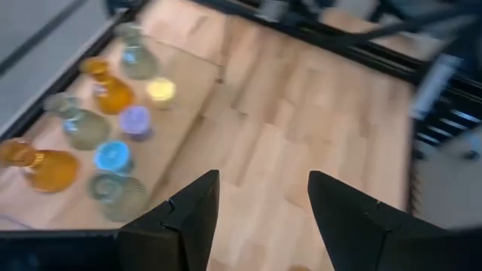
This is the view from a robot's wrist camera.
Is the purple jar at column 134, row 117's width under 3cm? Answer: no
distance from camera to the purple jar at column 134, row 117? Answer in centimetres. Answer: approx. 40.9cm
